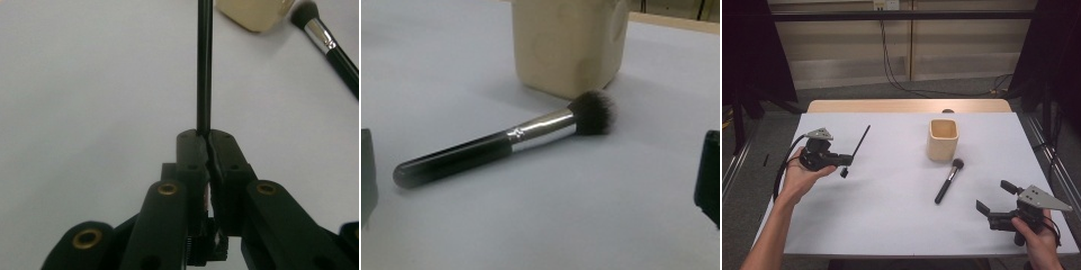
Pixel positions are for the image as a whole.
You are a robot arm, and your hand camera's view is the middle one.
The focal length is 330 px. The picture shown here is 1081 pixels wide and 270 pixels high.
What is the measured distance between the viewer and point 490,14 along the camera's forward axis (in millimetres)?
477

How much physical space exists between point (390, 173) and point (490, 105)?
10.3 centimetres

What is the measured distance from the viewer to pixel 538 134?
0.765ft

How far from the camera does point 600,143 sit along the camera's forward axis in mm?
244

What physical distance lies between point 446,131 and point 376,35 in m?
0.262

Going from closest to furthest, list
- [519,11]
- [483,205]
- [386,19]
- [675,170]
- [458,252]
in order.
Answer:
[458,252], [483,205], [675,170], [519,11], [386,19]

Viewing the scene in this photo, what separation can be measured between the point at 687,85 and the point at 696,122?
5.7cm

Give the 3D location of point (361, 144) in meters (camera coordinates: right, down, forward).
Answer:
(-0.044, 0.003, 0.077)

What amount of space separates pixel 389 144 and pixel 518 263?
14.0 centimetres

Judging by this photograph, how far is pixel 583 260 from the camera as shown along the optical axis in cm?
17.3

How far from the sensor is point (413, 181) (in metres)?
0.204

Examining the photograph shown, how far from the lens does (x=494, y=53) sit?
14.41 inches

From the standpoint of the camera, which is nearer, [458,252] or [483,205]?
[458,252]

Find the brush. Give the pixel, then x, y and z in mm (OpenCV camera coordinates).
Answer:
(507, 141), at (-23, 4, 225)

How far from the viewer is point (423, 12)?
1.612 feet

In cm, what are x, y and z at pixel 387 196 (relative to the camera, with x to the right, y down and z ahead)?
(-9.8, 4.0, 20.4)

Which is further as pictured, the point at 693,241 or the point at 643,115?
the point at 643,115

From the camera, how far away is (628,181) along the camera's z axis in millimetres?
215
